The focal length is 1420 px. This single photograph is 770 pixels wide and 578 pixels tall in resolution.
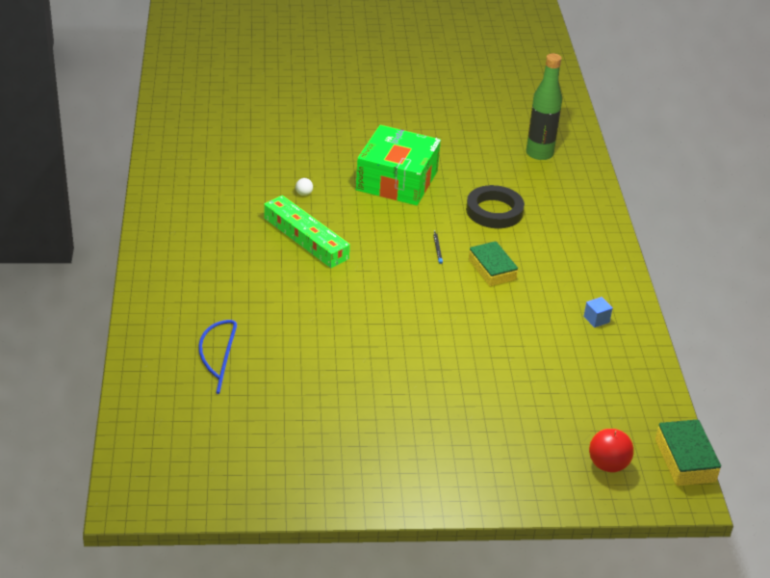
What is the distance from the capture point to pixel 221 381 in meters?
2.417

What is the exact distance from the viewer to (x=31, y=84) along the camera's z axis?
340.9 centimetres

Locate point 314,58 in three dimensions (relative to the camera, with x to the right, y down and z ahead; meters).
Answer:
(-0.164, -0.533, 3.277)

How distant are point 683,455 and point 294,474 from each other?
630mm

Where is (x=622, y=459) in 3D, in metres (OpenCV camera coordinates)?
(0.380, 0.274, 2.270)

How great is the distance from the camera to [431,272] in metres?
2.688

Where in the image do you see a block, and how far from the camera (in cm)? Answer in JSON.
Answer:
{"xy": [598, 312], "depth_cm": 256.8}

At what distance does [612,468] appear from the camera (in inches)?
89.66

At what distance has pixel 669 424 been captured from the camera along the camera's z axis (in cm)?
234.8

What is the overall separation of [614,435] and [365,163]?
33.12 inches

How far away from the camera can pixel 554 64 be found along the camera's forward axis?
287.3cm

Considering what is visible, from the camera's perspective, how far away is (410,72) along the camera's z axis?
3251 millimetres

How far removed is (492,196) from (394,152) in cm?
21.8

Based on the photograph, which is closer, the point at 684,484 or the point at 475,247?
the point at 684,484

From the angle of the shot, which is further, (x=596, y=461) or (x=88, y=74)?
(x=88, y=74)

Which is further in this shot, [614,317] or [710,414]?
[710,414]

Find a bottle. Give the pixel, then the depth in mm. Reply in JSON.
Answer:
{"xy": [546, 112], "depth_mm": 2928}

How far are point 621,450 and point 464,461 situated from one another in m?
0.253

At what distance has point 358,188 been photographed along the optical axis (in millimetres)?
2874
